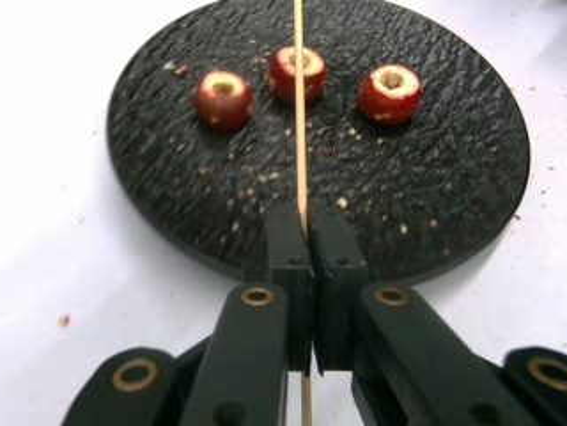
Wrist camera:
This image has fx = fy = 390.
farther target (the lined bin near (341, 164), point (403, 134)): Can't see any lined bin
black plate position in the image: (436, 205)
